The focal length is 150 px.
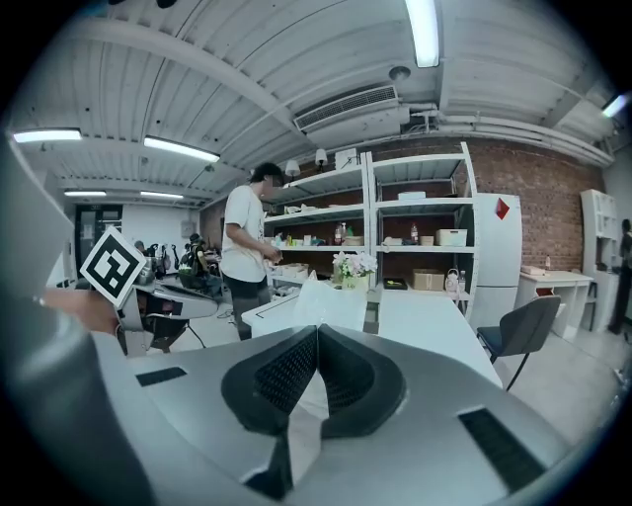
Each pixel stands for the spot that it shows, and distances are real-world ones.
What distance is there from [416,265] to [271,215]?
220.7 centimetres

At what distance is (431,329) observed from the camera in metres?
0.385

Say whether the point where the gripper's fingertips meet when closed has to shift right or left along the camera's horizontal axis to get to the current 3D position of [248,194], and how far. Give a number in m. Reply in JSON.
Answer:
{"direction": "left", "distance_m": 0.459}

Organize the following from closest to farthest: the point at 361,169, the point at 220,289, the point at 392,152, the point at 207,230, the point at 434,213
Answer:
1. the point at 361,169
2. the point at 434,213
3. the point at 392,152
4. the point at 220,289
5. the point at 207,230

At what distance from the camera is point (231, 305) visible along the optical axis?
91.41 inches

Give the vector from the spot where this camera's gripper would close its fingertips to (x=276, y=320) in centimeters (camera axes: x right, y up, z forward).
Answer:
(-14.0, -19.5, 40.5)

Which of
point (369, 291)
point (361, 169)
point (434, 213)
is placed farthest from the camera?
point (434, 213)

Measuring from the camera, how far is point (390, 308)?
1.888 ft

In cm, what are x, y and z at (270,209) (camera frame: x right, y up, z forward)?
(-92.5, 86.7, 280.2)

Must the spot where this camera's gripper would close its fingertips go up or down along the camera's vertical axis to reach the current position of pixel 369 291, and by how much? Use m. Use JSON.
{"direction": "down", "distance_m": 0.128}

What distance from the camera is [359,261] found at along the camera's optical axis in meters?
0.601

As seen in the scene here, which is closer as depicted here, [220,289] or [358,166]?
[358,166]

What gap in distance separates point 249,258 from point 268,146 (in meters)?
2.467

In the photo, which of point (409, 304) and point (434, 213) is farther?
point (434, 213)

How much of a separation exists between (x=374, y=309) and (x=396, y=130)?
225.3cm

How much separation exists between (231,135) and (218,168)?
3.852 ft

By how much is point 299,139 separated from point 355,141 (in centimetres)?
99.8

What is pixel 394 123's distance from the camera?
1383 millimetres

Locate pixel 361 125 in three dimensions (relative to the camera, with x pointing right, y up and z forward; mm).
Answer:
(564, 1617, 1505)

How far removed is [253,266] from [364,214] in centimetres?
110.4

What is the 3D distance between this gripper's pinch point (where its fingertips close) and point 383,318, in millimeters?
508

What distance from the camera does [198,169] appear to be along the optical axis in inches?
107.23

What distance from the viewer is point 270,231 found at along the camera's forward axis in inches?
112.90

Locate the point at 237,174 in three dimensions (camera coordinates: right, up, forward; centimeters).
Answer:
(-192.2, 190.1, 312.0)

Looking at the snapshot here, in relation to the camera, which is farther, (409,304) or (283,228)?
(283,228)

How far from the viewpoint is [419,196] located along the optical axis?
3.737 ft

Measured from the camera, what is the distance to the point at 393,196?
70.72 inches
